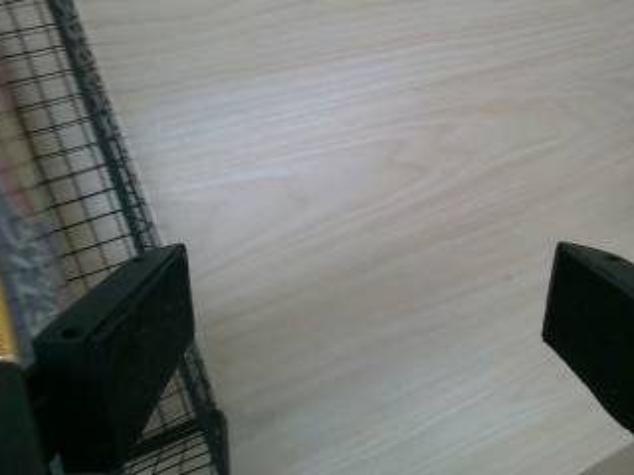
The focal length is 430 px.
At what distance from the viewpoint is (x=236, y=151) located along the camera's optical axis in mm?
248

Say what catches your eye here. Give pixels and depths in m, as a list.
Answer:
- basket (96, 169): 0.232 m

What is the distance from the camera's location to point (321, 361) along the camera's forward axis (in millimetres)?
256

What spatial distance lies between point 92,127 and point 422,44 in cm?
20.5

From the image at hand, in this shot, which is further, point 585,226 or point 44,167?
point 585,226

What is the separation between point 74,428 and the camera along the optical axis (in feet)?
0.212

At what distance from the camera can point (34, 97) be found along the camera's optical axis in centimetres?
22.6

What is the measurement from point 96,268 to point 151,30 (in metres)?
0.134

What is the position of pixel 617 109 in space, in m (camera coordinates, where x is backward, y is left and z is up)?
(-0.316, -0.226, 0.096)

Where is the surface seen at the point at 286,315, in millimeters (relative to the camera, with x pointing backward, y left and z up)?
(-252, 18, -46)

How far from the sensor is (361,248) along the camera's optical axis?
0.866 ft

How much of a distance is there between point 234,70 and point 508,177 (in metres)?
0.191

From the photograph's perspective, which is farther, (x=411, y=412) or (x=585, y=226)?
(x=585, y=226)

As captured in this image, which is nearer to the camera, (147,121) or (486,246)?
(147,121)

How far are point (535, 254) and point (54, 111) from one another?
30.7 cm

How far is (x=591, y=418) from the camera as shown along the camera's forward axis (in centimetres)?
30.1

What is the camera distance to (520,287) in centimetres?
29.0

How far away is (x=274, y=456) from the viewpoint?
24.8cm
